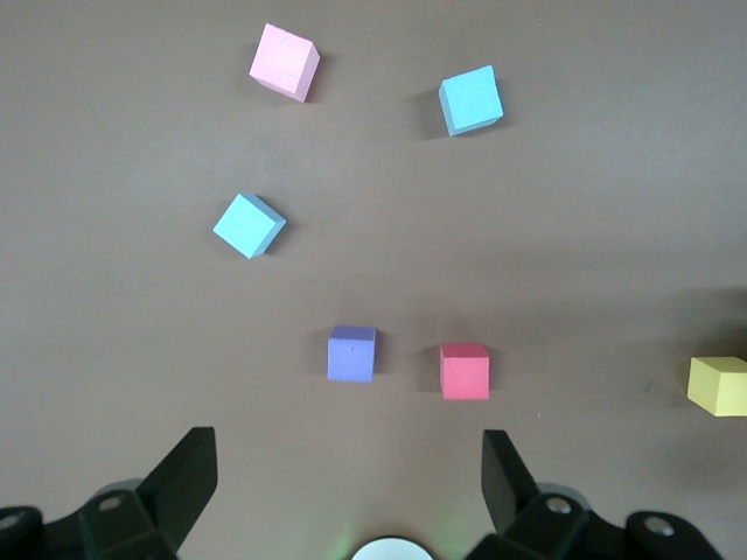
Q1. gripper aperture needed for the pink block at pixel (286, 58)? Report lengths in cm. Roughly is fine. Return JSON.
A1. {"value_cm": 7}

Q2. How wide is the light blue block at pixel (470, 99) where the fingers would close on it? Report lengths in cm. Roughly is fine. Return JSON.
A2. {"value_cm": 7}

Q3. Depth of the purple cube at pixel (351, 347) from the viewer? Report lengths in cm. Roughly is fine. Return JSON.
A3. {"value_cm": 61}

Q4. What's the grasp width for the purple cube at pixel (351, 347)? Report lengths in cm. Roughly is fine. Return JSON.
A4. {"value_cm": 6}

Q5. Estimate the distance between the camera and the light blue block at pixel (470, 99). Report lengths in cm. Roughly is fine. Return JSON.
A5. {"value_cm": 54}

